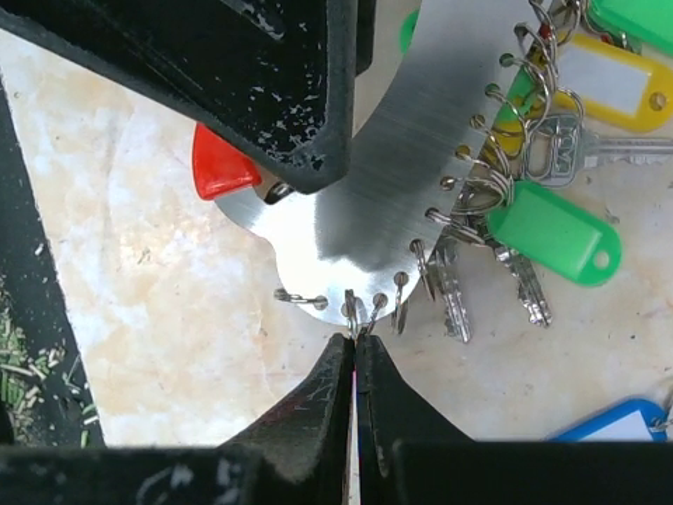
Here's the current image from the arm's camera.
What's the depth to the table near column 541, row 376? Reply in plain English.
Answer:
Relative to the camera, the table near column 541, row 376 sits at a depth of 18.2 centimeters.
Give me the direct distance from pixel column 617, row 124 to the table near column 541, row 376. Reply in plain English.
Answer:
Straight-line distance, pixel column 617, row 124 to the table near column 541, row 376: 8.7 centimeters.
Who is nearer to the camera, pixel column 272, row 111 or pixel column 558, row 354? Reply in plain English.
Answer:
Of pixel column 272, row 111 and pixel column 558, row 354, the lower depth value goes to pixel column 272, row 111.
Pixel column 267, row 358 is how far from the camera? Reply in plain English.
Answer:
In camera coordinates, pixel column 267, row 358 has a depth of 18.8 centimeters.
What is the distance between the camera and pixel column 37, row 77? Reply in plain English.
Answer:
The z-distance from the camera to pixel column 37, row 77 is 18.8 centimeters.
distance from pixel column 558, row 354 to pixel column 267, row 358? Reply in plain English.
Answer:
Measured point to point, pixel column 558, row 354 and pixel column 267, row 358 are 10.0 centimeters apart.
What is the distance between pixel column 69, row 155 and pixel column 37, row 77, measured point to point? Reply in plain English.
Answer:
In the real scene, pixel column 69, row 155 and pixel column 37, row 77 are separated by 2.7 centimeters, point to point.
